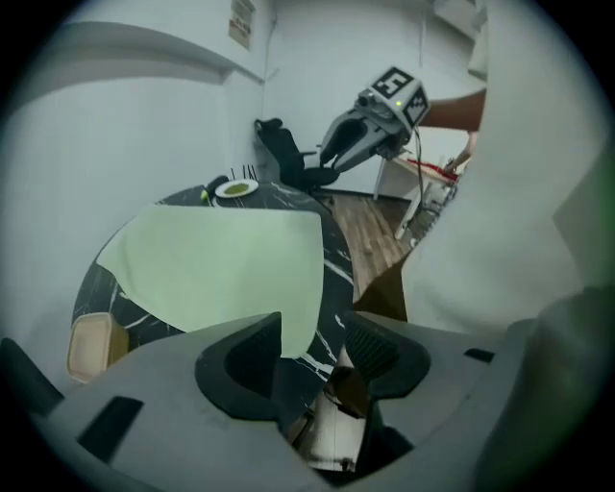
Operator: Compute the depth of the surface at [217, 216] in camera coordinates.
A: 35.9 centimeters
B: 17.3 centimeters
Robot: A: 35.9 centimeters
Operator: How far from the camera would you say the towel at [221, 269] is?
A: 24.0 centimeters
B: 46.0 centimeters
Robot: A: 24.0 centimeters
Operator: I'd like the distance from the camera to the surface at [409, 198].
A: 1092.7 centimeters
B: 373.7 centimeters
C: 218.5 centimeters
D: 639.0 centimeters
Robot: C: 218.5 centimeters
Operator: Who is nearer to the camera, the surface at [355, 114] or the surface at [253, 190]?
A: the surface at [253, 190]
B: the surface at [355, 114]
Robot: B: the surface at [355, 114]
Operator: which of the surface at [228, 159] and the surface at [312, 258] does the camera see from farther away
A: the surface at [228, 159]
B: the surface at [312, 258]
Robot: A: the surface at [228, 159]
